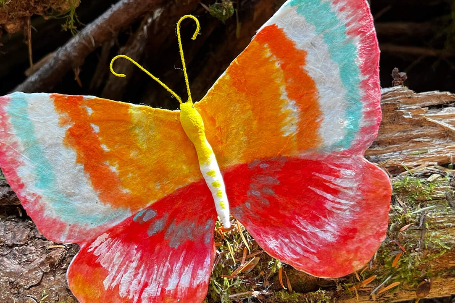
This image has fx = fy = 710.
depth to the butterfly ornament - 33.8 cm
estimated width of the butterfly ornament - 17.8 cm
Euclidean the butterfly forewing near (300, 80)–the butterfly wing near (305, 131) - 2.6 cm
